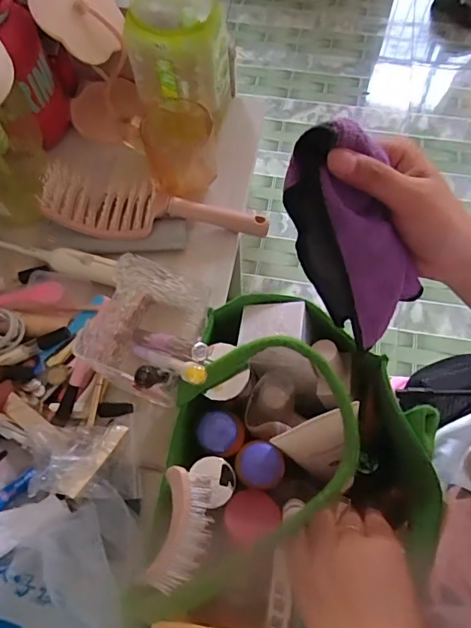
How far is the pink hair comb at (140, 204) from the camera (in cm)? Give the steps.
Edge pixels: (43, 191), (266, 236)
True span ≈ 24.2 cm
Span in pixels = √((266 − 43)² + (236 − 191)²) = 227 px
Focal length ≈ 480 px
Depth = focal length × true span ÷ span in pixels = 480 × 24.2 ÷ 227 = 51.2 cm
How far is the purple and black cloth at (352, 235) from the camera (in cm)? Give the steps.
Edge pixels: (314, 125), (373, 346)
True span ≈ 14.6 cm
Span in pixels = √((373 − 314)² + (346 − 125)²) = 229 px
Depth = focal length × true span ÷ span in pixels = 480 × 14.6 ÷ 229 = 30.6 cm
